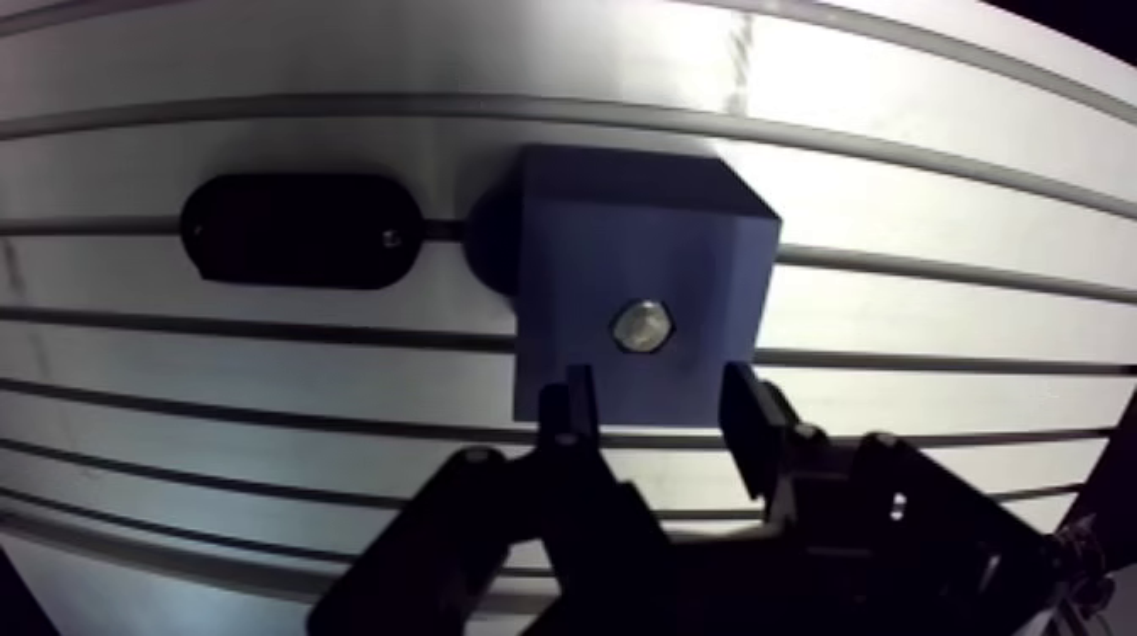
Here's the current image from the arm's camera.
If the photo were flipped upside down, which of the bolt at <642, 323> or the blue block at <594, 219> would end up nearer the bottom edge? the blue block
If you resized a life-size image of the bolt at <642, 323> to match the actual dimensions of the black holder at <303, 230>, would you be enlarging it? yes
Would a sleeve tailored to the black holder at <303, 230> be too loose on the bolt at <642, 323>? yes
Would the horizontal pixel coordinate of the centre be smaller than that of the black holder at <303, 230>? no
